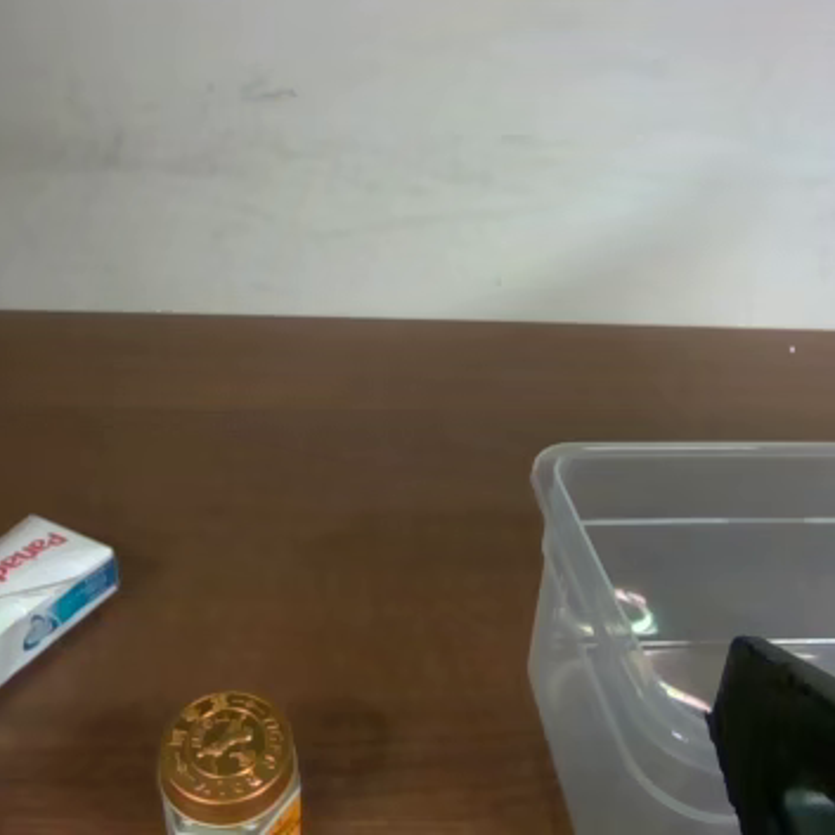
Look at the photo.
To line up with the small jar, the gripper must shift left.
To line up with the toothpaste box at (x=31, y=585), the gripper must shift left.
Looking down the gripper's axis, the fingertips are behind the toothpaste box by 0.178 meters.
The approach-axis offset between the TCP and the small jar is 0.075 meters.
